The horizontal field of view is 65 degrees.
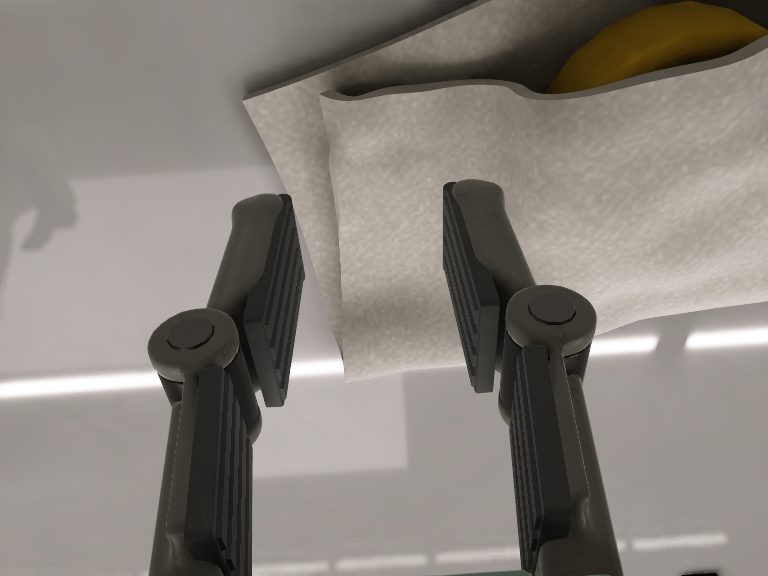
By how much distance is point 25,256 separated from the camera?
0.709 feet

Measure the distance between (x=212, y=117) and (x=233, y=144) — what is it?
0.41 inches

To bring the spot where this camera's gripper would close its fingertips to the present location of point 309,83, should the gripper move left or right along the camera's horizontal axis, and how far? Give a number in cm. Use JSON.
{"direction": "left", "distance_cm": 1.9}

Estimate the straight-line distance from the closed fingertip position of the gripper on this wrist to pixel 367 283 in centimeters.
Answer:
8.0

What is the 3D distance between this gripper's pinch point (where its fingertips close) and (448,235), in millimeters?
19

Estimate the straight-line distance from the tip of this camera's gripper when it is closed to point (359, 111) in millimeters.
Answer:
56

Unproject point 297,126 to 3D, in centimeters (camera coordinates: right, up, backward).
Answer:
(-2.6, 4.9, -18.4)

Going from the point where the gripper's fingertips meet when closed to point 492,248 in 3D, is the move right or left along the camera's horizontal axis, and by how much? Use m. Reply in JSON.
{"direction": "right", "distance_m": 0.024}

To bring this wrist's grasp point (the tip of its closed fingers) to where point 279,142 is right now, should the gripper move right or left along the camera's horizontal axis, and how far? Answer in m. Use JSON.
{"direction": "left", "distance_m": 0.029}

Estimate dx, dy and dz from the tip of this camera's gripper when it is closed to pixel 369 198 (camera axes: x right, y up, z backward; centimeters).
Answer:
(-0.2, 2.4, -5.7)

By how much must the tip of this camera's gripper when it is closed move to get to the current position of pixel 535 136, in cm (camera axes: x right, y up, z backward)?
(4.2, 3.5, -2.2)

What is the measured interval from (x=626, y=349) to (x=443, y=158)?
12.8 centimetres

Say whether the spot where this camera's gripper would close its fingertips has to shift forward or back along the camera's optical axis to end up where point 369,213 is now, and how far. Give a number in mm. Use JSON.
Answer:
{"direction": "forward", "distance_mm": 61}

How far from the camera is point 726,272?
0.623ft

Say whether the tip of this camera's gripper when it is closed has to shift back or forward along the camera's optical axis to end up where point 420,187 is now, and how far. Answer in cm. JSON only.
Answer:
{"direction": "forward", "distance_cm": 5.7}

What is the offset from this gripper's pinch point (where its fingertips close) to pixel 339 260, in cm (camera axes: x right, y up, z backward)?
(-1.3, 0.5, -8.0)

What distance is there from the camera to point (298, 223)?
212 mm

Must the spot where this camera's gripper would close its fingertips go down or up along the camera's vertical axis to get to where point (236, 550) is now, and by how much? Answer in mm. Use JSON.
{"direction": "down", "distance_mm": 43}

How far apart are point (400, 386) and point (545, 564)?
7.46 inches

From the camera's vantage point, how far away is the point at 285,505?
1.055 ft
